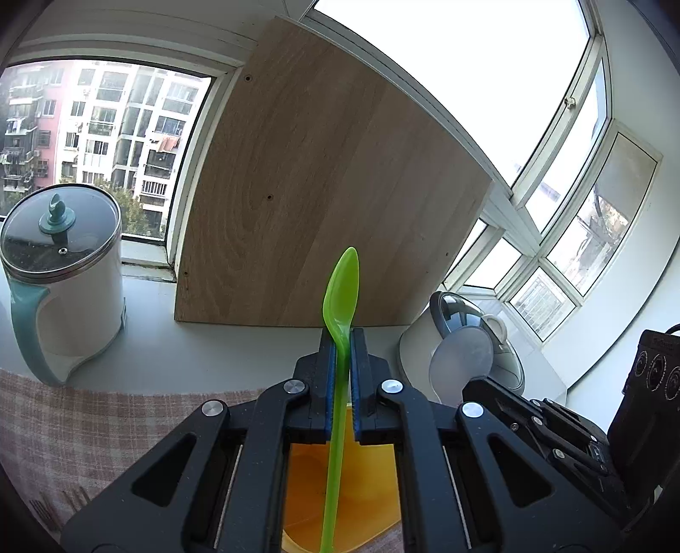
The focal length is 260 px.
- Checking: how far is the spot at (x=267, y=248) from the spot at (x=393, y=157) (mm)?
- around 217 mm
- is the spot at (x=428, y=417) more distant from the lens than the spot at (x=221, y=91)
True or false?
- false
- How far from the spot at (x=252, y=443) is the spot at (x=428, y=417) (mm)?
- around 47 mm
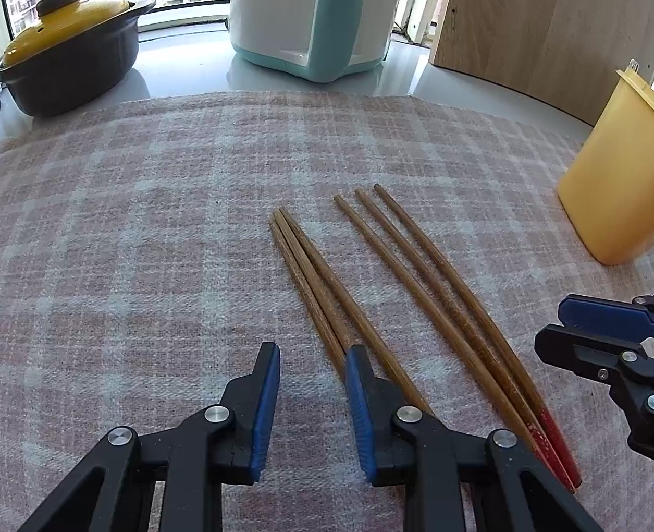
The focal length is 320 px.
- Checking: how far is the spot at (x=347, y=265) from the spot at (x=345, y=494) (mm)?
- around 105 mm
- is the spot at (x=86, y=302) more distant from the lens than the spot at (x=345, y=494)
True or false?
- true
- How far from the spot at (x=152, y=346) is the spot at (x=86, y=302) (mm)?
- around 45 mm
